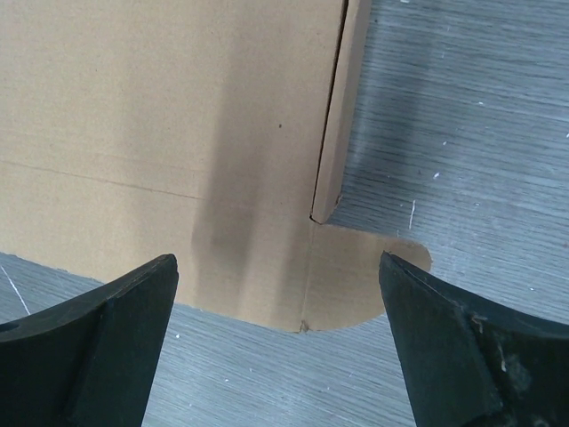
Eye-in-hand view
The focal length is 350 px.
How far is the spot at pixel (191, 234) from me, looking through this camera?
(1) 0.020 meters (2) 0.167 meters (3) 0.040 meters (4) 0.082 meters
2
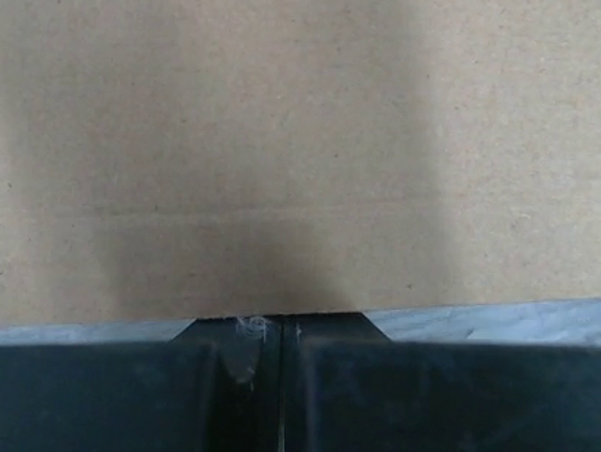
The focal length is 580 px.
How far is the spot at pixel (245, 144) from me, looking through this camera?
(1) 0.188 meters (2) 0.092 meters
2
